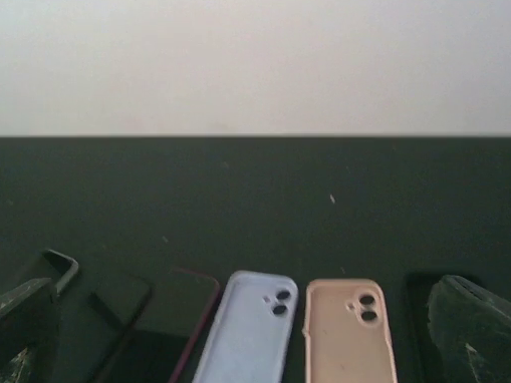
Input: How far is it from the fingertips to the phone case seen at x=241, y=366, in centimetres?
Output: About 32.1 centimeters.
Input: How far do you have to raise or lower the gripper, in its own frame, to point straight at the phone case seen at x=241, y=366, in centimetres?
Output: 26.7 centimeters down.
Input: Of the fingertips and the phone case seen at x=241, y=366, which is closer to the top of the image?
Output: The fingertips.
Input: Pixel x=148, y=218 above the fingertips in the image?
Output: Yes.
